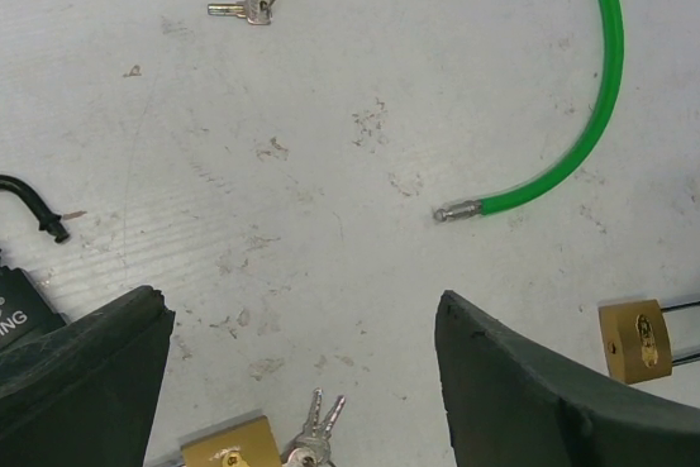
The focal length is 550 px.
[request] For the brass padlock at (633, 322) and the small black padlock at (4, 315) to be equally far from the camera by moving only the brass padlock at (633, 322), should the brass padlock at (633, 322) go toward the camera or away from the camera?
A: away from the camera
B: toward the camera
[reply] B
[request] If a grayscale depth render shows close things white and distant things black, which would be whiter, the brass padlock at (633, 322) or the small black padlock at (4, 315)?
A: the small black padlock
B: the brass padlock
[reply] A
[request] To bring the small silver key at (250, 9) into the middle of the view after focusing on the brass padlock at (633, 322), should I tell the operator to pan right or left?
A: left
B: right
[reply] A
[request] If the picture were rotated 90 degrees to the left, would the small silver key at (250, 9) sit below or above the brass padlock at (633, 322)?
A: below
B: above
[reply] A
